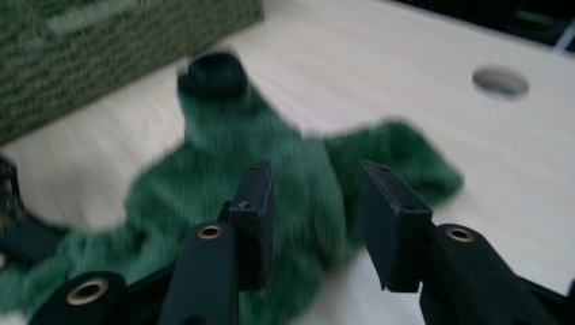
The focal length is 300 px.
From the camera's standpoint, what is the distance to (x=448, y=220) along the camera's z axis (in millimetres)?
202

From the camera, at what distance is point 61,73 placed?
0.284m

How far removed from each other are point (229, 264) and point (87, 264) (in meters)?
0.167

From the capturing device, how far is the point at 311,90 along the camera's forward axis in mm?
302

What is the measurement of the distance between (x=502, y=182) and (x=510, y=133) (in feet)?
0.182

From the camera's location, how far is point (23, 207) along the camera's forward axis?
188mm

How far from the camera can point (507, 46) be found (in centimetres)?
32.2

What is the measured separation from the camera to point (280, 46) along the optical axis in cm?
35.9

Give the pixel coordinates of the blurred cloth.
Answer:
(285, 168)

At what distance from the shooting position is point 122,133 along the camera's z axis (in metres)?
0.284

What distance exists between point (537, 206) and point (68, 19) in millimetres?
421

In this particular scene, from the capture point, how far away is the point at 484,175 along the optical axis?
222 millimetres

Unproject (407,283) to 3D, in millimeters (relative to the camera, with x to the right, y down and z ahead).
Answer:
(31, 31, 75)

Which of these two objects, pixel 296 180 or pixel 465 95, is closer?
pixel 296 180

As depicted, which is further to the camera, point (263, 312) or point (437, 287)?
point (263, 312)

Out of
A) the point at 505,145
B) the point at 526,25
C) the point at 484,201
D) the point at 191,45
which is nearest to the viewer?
the point at 484,201

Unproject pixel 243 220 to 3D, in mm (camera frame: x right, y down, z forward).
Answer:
(-10, 14, 71)

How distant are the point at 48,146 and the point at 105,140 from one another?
0.186 feet
